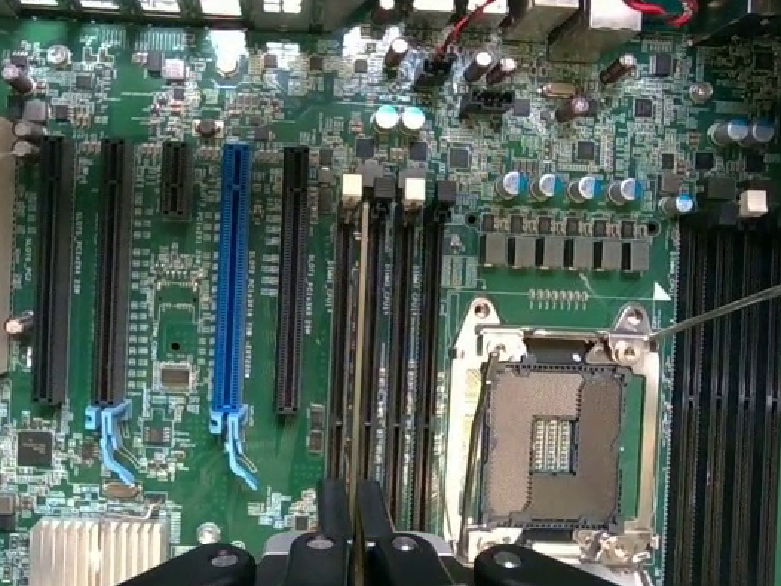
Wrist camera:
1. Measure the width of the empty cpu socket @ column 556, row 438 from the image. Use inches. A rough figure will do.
~2 inches
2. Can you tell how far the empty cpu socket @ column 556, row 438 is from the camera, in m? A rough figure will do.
~0.21 metres
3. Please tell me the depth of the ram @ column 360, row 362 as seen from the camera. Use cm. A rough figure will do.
~20 centimetres
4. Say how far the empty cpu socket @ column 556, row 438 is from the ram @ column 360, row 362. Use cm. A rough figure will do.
~8 centimetres
